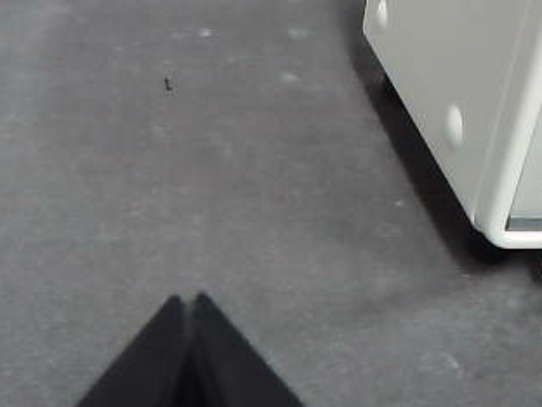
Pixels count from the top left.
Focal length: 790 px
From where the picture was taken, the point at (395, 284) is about 34 cm away.
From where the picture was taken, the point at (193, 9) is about 57 cm away.
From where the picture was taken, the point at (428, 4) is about 37 cm away.
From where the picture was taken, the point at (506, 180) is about 31 cm away.
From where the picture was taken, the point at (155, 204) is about 37 cm away.
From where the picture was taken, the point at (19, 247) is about 34 cm away.
